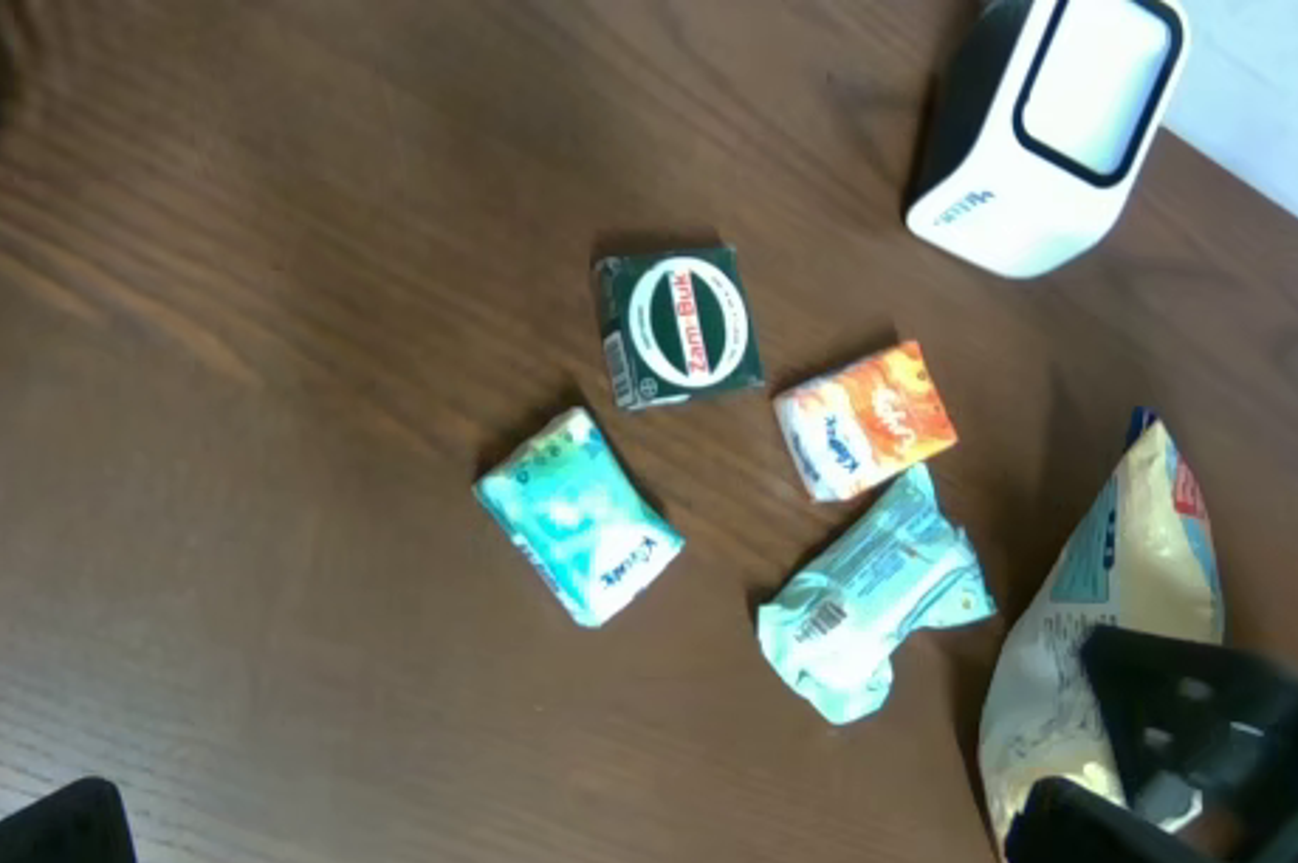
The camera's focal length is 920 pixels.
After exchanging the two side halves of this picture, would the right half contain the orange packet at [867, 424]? no
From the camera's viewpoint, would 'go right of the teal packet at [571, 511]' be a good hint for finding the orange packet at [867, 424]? yes
